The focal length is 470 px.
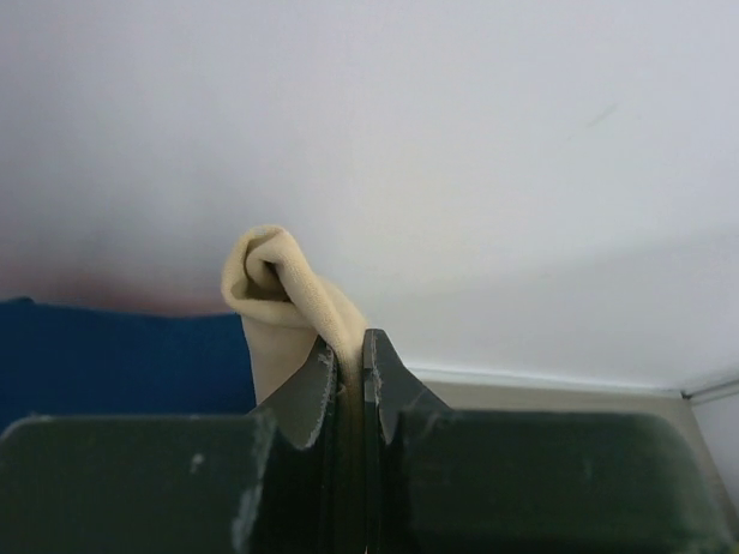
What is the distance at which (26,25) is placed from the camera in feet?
0.58

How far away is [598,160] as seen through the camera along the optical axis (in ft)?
0.96

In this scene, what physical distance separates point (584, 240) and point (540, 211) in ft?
0.23

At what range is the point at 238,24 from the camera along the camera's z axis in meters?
0.19

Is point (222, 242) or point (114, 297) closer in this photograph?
point (222, 242)

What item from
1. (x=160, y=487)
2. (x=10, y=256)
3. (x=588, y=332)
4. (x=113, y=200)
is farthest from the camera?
(x=588, y=332)

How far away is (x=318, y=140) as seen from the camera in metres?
0.25

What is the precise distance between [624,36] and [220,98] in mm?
192

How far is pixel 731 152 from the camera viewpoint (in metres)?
0.31

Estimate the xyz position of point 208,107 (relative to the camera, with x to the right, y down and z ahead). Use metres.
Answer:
(-0.077, -0.081, 0.222)

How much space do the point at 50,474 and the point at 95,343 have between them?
33.0 cm

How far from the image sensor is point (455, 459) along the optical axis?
3.2 cm

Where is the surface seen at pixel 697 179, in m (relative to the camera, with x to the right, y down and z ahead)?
(0.228, -0.068, 0.326)

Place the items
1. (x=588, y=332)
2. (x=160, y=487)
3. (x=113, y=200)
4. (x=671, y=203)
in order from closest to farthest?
(x=160, y=487), (x=113, y=200), (x=671, y=203), (x=588, y=332)

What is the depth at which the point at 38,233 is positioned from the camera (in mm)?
282

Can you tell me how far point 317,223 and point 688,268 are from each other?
36.8cm

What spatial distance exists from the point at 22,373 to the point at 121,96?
192 millimetres

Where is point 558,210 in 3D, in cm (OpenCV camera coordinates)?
(13.5, -4.8, 33.6)

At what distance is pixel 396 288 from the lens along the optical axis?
40.4cm

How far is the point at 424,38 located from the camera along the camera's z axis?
8.15 inches

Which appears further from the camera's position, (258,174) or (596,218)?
(596,218)

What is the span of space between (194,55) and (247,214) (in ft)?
0.36
